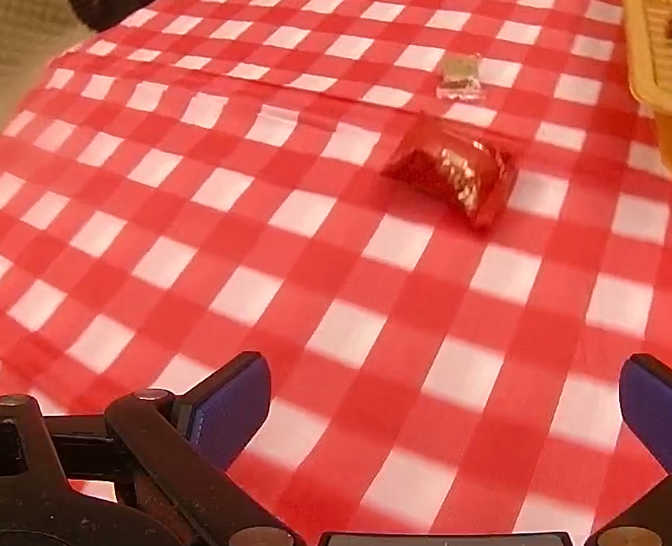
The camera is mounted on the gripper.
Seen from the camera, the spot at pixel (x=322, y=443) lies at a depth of 24.7cm.
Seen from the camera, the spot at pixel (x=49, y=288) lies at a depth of 32.8cm.
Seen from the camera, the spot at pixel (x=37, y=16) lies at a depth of 122.2cm.
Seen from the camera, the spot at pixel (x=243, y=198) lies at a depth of 34.6cm.
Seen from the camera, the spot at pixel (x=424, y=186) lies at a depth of 31.5cm.
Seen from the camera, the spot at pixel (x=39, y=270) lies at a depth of 33.7cm.
